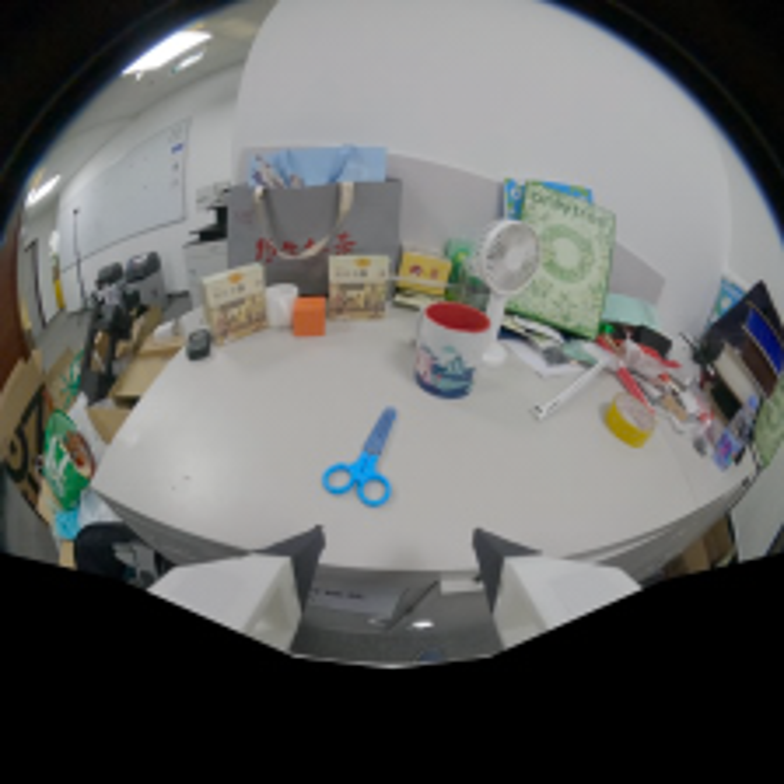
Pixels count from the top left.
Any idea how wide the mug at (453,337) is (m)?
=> 0.077 meters wide.
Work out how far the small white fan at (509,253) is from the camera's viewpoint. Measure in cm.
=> 35.3 centimeters.
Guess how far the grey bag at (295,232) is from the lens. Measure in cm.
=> The depth is 44.7 centimeters.
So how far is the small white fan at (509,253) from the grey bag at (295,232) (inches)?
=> The distance is about 13.5 inches.
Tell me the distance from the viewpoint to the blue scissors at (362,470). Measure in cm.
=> Around 27.9 centimeters.
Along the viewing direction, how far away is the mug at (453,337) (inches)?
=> Around 12.7 inches.
